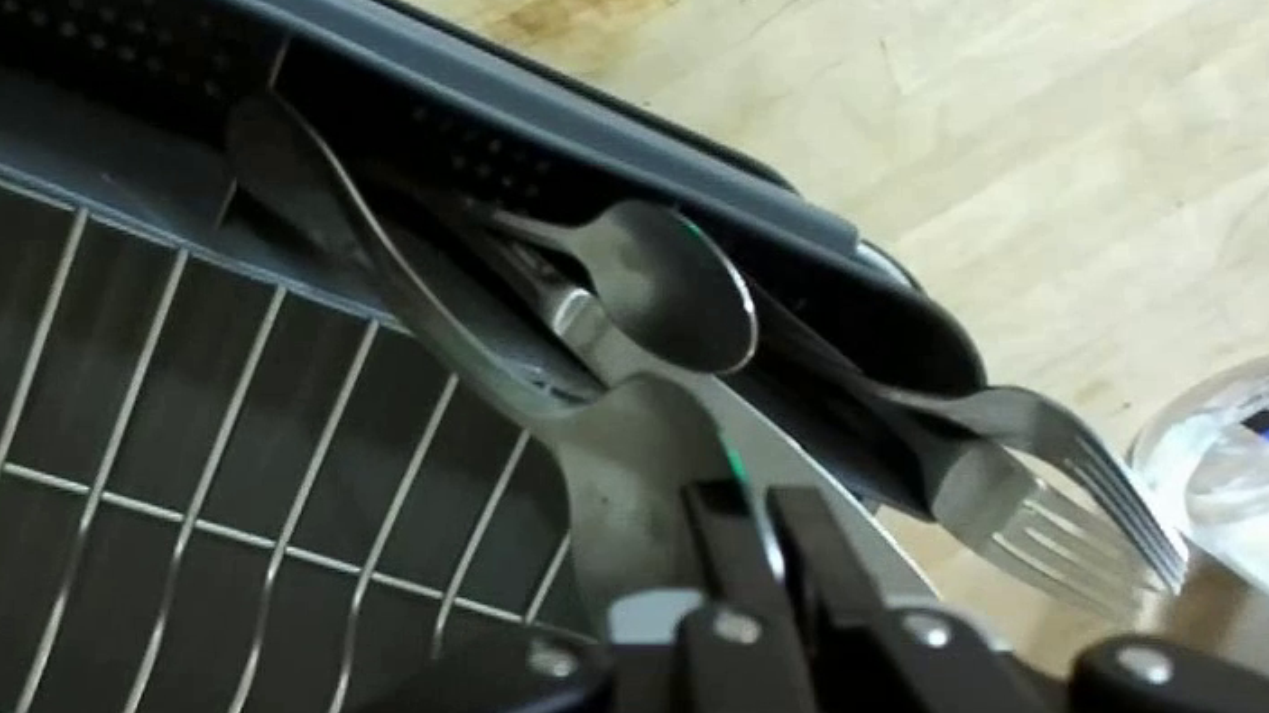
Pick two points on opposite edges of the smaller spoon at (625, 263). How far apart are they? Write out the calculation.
Physical size ≈ 2.6 cm
Edge pixels: (598, 298), (671, 208)
Size in the image = √((671 − 598)² + (298 − 208)²) = 116 px
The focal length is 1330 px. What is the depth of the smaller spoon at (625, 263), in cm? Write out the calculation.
Distance = focal length × physical size ÷ size in the image = 1330 × 2.6 ÷ 116 = 29.8 cm
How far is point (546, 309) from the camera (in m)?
0.308
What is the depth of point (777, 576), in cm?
14.3
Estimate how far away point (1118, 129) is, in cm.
48.2
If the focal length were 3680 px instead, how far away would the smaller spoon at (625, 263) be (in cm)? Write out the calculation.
Distance = focal length × physical size ÷ size in the image = 3680 × 2.6 ÷ 116 = 82.5 cm
